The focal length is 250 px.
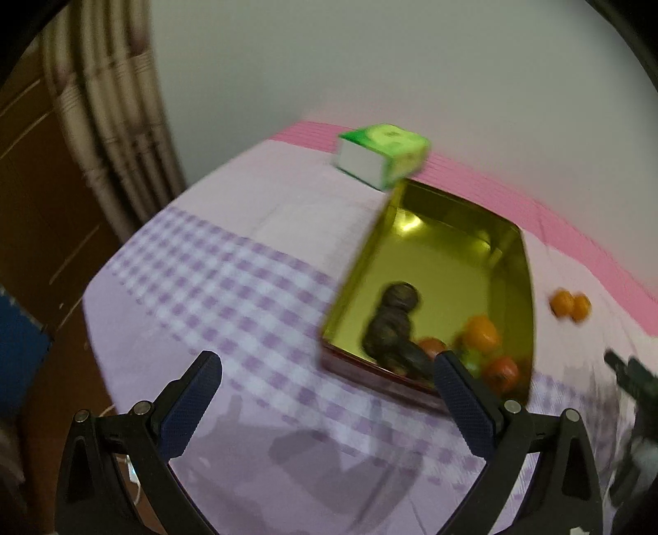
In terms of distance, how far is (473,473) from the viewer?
0.137m

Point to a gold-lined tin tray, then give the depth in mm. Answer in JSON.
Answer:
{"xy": [448, 251], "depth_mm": 281}

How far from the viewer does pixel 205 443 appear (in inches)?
5.98

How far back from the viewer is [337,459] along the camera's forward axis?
15.3 cm

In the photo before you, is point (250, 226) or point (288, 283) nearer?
point (288, 283)

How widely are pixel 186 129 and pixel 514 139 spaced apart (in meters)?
1.030

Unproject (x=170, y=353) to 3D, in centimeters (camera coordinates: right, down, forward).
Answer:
(-14.4, 6.7, 19.3)

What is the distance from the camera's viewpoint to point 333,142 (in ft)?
1.483

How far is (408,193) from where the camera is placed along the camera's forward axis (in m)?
0.301

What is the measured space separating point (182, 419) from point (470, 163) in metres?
0.579

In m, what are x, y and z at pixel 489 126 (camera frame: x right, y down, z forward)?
(0.313, -0.298, 0.348)

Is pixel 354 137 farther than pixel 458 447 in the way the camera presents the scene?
Yes

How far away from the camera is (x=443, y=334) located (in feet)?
0.710

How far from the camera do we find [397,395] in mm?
180

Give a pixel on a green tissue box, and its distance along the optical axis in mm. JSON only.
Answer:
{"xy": [383, 157], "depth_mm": 310}

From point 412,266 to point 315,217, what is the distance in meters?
0.130

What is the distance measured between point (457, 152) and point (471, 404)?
0.521 metres

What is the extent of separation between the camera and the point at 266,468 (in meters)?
0.146

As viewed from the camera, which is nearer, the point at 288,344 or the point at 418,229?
the point at 288,344
